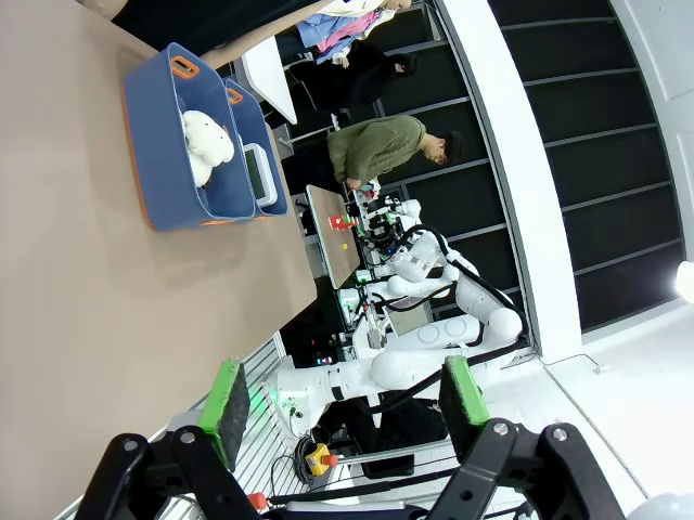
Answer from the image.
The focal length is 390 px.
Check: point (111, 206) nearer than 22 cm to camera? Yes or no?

no

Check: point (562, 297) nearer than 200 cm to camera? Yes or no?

no

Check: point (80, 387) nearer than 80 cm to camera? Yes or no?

yes

